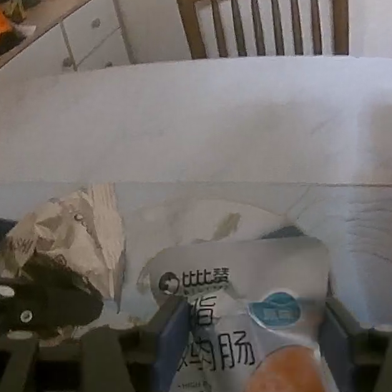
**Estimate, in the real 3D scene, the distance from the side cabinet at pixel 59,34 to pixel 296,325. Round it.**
111 cm.

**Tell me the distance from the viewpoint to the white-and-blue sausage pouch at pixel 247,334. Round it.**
14 cm.

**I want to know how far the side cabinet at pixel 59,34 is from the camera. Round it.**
108 cm.

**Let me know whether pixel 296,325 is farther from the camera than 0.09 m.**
Yes.

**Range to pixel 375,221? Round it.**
38 cm.

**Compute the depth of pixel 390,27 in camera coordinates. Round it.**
116 cm.

